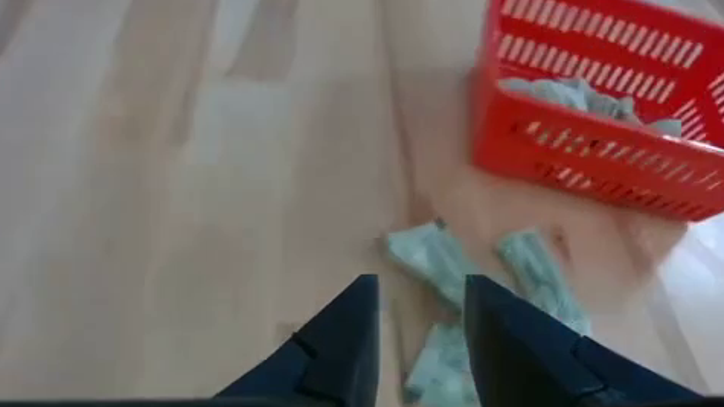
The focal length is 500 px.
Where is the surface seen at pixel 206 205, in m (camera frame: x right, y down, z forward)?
(-0.063, 0.001, 0.205)

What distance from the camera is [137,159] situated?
21.2 centimetres

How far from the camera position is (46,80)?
9.04 inches

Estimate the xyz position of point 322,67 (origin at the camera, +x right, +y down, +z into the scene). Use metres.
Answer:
(-0.021, -0.073, 0.270)

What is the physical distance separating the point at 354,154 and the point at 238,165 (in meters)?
0.053

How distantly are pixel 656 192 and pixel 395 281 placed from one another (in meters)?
0.136

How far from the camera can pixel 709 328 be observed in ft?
0.700

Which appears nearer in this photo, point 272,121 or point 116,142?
point 116,142

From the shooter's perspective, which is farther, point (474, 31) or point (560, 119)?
point (474, 31)

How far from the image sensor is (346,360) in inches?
2.68

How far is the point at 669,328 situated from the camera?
0.687 ft

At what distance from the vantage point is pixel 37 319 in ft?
0.548

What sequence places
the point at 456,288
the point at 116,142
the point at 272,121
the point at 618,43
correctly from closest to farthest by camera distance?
the point at 456,288, the point at 116,142, the point at 272,121, the point at 618,43

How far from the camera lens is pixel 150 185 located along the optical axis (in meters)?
0.206

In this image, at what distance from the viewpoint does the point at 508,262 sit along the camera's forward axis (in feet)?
0.691

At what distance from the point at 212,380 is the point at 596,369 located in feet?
0.442

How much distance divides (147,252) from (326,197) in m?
0.075

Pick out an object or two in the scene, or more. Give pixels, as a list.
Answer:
- basket [570, 95]
